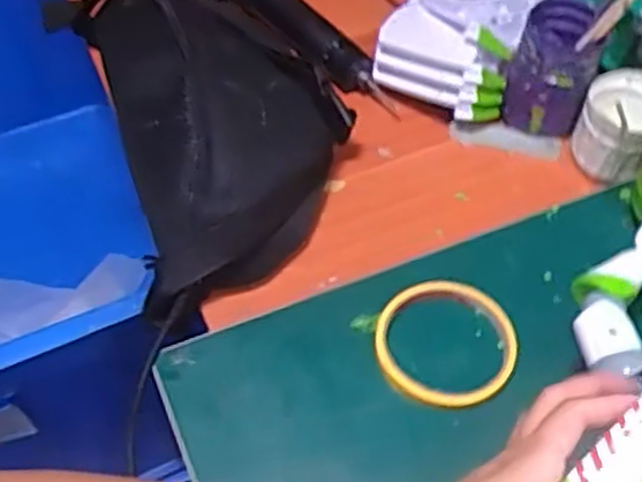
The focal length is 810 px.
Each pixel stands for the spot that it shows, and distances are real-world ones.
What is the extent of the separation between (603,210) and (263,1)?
1.087ft

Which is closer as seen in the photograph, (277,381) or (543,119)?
(277,381)

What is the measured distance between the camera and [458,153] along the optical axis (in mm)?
633

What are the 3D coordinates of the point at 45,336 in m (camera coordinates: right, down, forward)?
(-0.197, 0.068, 0.593)

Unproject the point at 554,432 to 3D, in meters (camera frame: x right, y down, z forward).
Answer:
(0.102, 0.084, 0.348)

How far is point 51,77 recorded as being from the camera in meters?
1.056

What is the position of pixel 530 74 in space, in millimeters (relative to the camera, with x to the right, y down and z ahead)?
(156, -124, 593)

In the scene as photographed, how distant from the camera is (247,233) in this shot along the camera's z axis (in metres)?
0.538

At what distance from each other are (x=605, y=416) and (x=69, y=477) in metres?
0.261

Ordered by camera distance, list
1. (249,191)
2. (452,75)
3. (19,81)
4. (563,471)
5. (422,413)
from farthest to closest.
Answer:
(19,81) > (452,75) > (249,191) > (422,413) > (563,471)

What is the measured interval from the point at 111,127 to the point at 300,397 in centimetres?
69.9

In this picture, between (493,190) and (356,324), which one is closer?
(356,324)

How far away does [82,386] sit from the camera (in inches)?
24.86

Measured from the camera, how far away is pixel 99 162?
1117 millimetres

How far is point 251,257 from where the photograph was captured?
1.823ft

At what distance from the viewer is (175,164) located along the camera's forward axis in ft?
1.828

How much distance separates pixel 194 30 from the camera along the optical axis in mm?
589

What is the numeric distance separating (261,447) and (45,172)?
0.747m

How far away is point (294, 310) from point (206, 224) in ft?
0.264

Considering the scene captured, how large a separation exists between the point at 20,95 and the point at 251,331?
0.694 m

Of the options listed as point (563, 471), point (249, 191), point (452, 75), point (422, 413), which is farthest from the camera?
point (452, 75)

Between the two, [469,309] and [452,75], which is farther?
[452,75]

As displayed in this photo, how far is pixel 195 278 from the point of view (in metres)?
0.528
